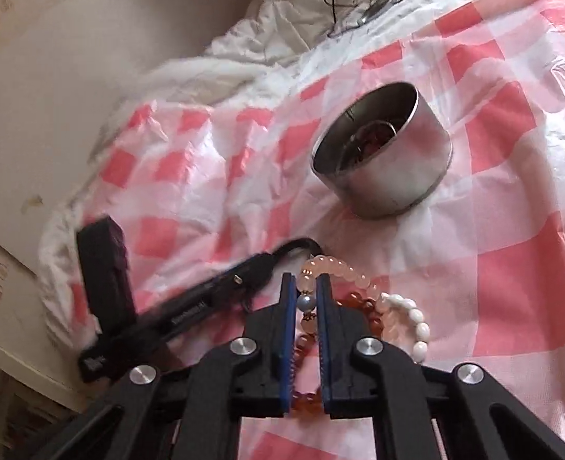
Input: Along the viewing direction, how far away is the spot at (290, 156)? I need it in cm. Tell me briefly.
Output: The camera sees the spot at (290, 156) at a depth of 35.4 cm.
Input: Along the viewing direction, how far away is the spot at (218, 205)? I need it in cm. Tell me briefly.
Output: The camera sees the spot at (218, 205) at a depth of 43.9 cm.
Input: Along the viewing direction, how far away is the spot at (329, 370)? I need it in cm. Tell me briefly.
Output: The camera sees the spot at (329, 370) at a depth of 7.4 cm.
Input: Along the viewing direction, how far away is the spot at (480, 229)? I need it in cm. Tell me briefly.
Output: The camera sees the spot at (480, 229) at a depth of 14.5 cm.
Input: Along the viewing direction, how far away is the spot at (450, 114)? I need it in cm. Tell me briefly.
Output: The camera sees the spot at (450, 114) at a depth of 21.7 cm.
